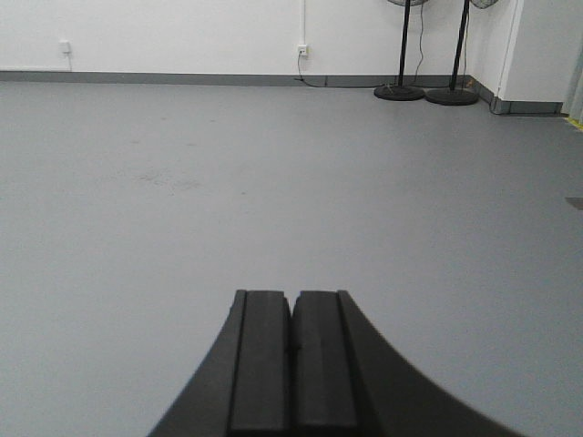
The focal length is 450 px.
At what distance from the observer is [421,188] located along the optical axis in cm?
214.5

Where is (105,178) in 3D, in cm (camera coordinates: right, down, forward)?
(-90.6, -12.2, 225.2)

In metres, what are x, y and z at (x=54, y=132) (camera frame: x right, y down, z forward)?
(-1.462, -0.446, 2.850)

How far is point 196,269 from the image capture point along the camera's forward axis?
63.03 inches

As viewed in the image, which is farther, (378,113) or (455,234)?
(378,113)

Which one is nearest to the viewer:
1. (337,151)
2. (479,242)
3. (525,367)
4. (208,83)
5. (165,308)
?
(525,367)

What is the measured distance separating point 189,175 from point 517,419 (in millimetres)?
1732

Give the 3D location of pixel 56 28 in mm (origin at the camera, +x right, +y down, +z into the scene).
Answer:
(-1917, -1452, 3769)

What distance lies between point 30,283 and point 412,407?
67.38 inches

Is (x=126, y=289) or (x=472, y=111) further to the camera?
(x=472, y=111)

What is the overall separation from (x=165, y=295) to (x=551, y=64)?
2.828 metres

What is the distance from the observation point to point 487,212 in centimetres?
194.5

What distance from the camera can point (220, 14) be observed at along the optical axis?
3.619 m

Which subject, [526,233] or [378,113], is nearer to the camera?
[526,233]

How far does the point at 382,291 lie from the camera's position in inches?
58.61

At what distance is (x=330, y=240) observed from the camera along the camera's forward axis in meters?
1.754

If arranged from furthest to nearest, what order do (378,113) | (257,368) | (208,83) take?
(208,83) > (378,113) > (257,368)

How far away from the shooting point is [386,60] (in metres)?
3.682

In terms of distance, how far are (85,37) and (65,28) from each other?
170 millimetres

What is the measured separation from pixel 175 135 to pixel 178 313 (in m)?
1.638

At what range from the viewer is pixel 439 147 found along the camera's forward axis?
2.601m

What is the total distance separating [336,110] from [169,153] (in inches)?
50.67

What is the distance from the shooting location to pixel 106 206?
6.589 ft
